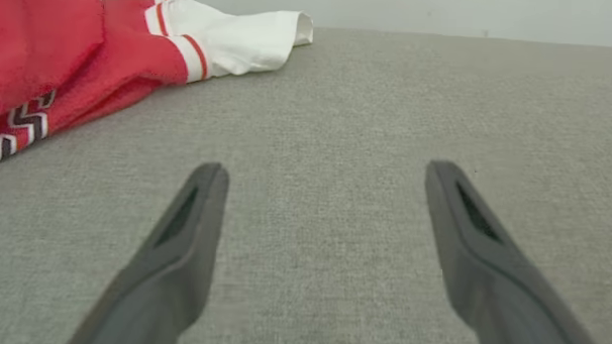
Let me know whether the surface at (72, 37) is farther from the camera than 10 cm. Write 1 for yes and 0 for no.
1
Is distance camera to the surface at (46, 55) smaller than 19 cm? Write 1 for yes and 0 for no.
0
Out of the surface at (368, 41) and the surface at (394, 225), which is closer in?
The surface at (394, 225) is closest.
